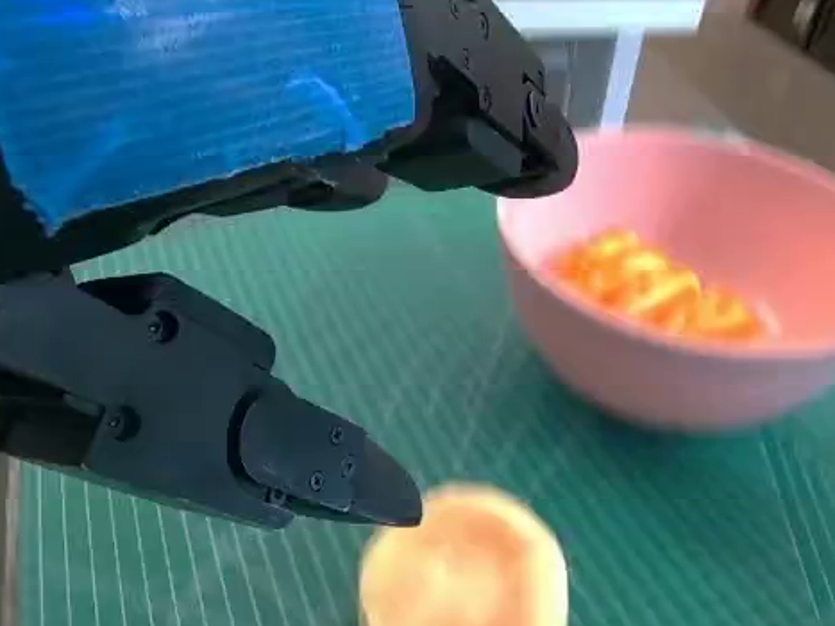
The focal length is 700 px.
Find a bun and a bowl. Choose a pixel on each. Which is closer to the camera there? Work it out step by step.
Bun: pixel (462, 610), depth ≈ 22.7 cm
Bowl: pixel (721, 301), depth ≈ 36.2 cm
Depths: 22.7 < 36.2
Closer: bun
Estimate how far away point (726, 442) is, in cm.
35.4
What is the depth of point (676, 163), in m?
0.40
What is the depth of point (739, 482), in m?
0.34
